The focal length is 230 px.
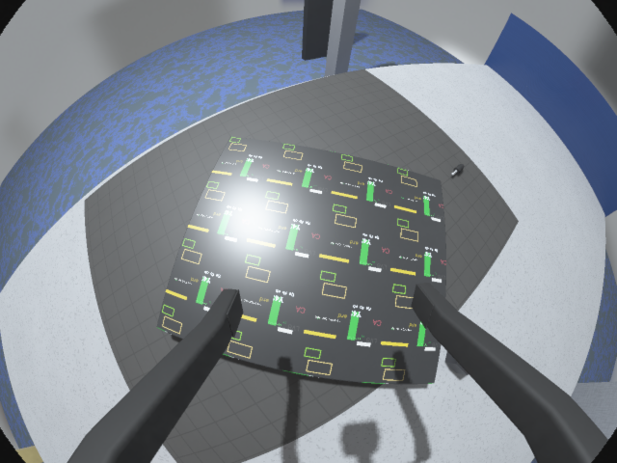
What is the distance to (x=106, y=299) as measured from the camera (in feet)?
0.58

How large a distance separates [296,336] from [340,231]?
96mm

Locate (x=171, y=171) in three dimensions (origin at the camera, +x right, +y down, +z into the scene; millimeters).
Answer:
(-173, -76, 244)

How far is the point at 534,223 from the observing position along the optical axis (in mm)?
249

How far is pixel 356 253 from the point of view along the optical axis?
0.629ft

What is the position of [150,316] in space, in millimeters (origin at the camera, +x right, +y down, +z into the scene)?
(-158, 85, 179)

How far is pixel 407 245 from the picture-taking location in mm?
197

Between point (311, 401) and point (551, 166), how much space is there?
28.43 inches

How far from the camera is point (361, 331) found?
167 mm

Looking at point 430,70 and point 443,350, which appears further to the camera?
point 430,70

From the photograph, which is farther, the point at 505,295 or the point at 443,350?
the point at 505,295

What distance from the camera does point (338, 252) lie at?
0.627 feet

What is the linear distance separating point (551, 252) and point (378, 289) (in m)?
0.37

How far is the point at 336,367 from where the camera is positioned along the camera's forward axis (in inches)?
6.10

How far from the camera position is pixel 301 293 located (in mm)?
176

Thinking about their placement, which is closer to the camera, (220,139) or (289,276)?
(289,276)

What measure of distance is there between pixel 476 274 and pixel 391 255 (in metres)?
0.13
